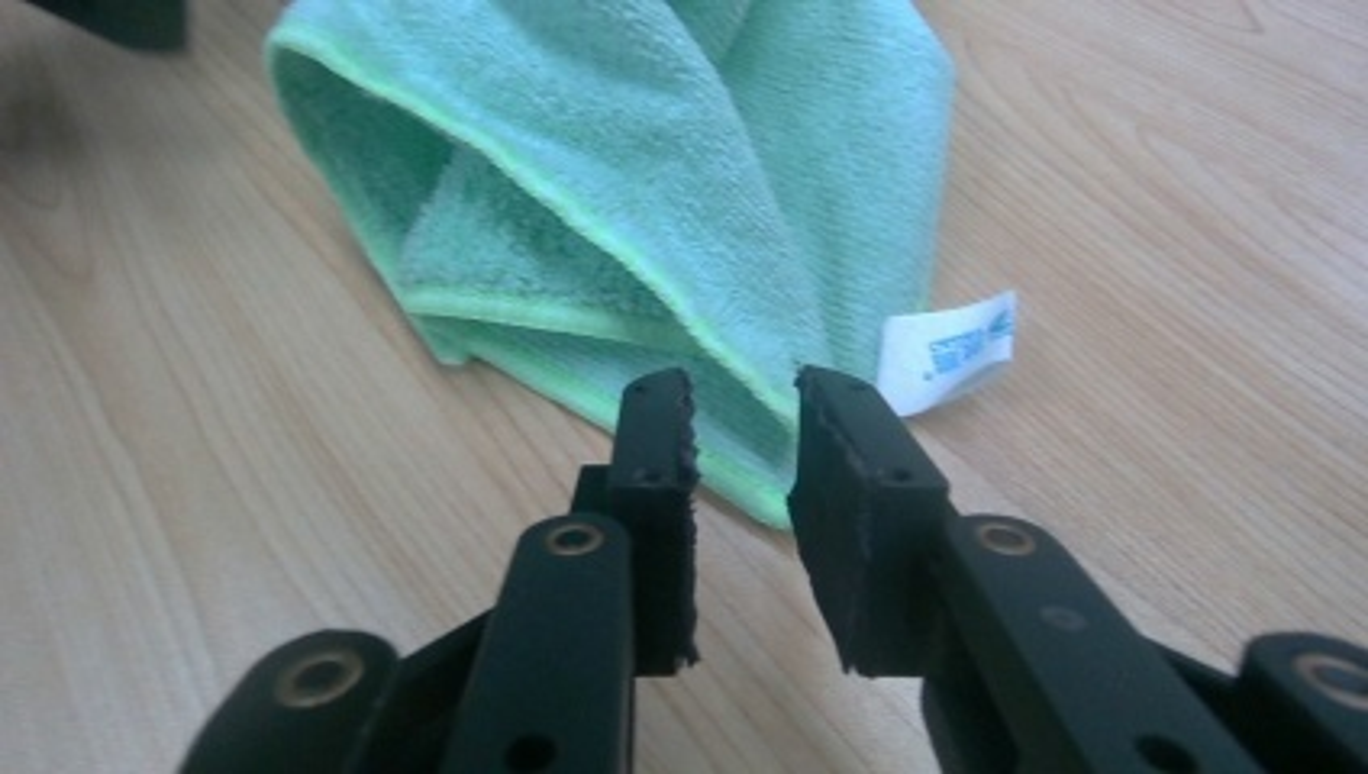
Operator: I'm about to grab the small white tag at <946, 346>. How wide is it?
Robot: 1.8 cm.
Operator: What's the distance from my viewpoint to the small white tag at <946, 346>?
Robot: 14.6 cm.
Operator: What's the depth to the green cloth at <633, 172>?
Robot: 13.6 cm.
